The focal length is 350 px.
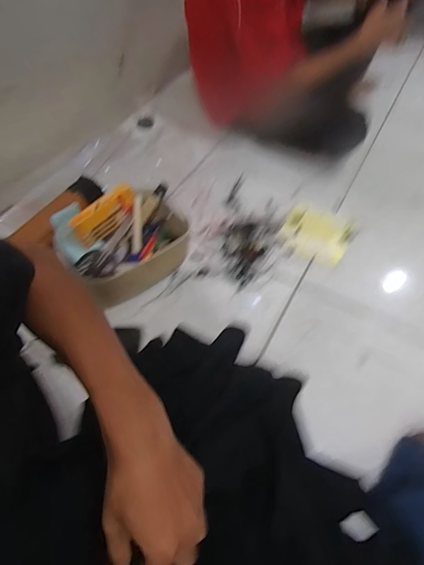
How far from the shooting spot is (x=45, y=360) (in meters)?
0.650

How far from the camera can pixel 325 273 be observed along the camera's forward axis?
768mm

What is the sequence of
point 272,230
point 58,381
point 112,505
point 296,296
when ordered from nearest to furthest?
point 112,505 → point 58,381 → point 296,296 → point 272,230

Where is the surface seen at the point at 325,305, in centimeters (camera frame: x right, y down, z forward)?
(23.9, 4.8, 73.0)

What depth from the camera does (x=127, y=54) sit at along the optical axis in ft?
3.669

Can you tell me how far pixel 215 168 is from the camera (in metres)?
0.935

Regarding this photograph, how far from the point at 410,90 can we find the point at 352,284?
895 millimetres

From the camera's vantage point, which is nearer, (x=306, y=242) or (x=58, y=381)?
(x=58, y=381)

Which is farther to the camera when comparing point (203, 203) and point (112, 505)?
point (203, 203)

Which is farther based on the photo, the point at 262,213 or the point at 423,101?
the point at 423,101

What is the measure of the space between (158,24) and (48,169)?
61.7 cm

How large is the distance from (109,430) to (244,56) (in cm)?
88.6

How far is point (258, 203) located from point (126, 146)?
1.363 feet

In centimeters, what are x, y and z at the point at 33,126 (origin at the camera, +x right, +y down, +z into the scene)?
(-42.6, -37.1, 82.3)

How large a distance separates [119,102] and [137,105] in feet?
0.174

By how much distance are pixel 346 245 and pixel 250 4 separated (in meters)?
0.563

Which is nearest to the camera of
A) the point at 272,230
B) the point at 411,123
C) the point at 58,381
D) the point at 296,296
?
the point at 58,381

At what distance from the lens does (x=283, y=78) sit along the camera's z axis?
872mm

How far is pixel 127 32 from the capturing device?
106.4 cm

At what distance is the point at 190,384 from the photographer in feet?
1.531

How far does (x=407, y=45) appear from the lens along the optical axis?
130.8 centimetres

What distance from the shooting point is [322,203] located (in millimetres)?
866

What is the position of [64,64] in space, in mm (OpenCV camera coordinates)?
(-363, -537, 852)
